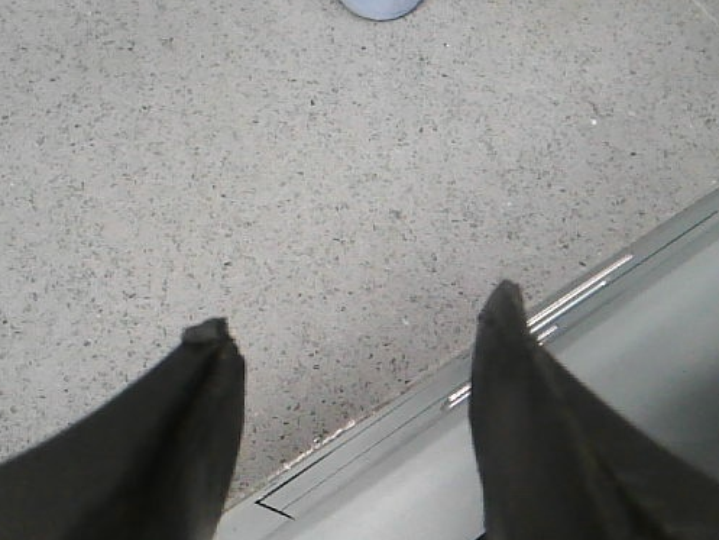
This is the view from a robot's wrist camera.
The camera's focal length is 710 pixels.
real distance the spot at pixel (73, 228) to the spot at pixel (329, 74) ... 0.158m
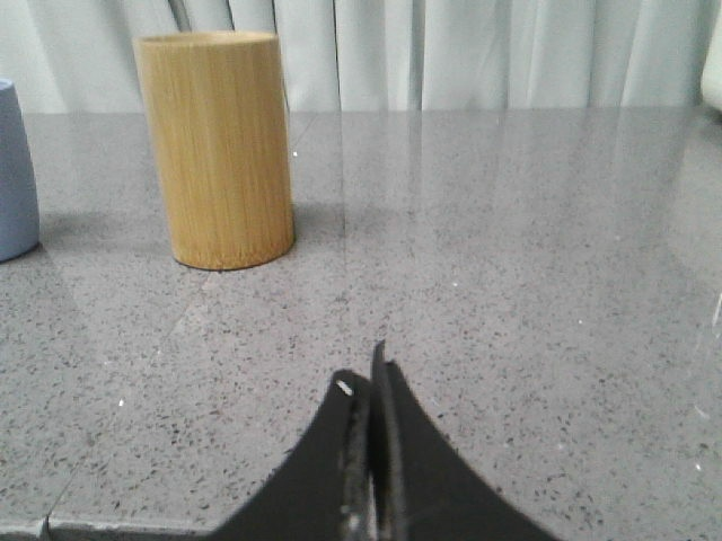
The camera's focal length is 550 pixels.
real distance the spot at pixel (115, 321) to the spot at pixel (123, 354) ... 0.033m
